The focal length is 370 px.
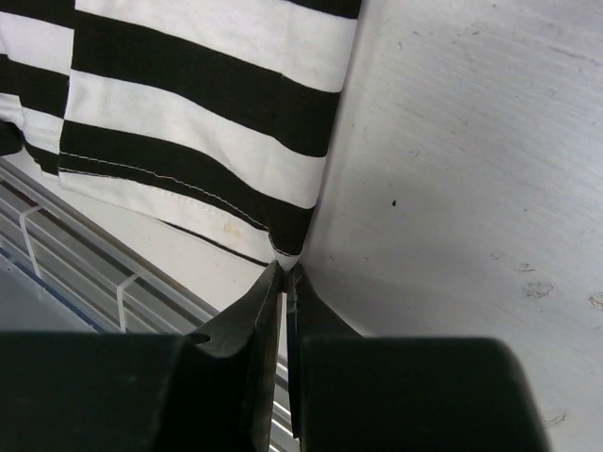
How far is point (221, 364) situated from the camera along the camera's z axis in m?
0.04

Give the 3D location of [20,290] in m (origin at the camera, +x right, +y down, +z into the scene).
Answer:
(-0.246, 0.051, 0.319)

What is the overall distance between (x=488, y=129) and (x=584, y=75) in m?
0.02

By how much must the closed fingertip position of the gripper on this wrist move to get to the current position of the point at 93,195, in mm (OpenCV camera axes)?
(-93, -34, 25)

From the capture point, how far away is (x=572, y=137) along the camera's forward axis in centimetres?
8.5

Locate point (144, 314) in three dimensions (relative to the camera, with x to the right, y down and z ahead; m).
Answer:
(-0.103, 0.054, 0.240)

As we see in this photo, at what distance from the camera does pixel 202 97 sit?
0.413 ft

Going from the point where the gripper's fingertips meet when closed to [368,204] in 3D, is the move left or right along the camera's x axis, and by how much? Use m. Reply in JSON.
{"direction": "right", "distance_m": 0.028}

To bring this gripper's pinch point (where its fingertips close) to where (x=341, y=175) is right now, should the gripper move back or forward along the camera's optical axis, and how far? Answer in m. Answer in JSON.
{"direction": "back", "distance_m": 0.030}

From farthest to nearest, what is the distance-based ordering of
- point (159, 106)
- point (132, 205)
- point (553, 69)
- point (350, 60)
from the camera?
point (132, 205) > point (159, 106) > point (350, 60) > point (553, 69)

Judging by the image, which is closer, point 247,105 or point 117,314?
point 247,105

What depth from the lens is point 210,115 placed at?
0.13 metres

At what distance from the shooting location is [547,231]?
9.7 centimetres

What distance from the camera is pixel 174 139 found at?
0.463 ft

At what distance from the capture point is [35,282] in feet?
1.00

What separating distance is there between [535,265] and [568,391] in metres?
0.05

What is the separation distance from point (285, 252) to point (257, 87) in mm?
60

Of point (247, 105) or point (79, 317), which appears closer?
point (247, 105)

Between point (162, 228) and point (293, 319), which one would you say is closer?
point (293, 319)

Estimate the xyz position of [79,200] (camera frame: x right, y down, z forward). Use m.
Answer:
(-0.127, -0.018, 0.209)

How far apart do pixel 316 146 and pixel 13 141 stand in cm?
18.2

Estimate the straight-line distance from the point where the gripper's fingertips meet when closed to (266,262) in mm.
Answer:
10

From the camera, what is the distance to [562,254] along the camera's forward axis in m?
0.10

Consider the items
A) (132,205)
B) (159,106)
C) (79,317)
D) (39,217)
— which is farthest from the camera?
(79,317)

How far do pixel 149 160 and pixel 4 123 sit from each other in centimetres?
10.7

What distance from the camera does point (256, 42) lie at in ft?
0.36
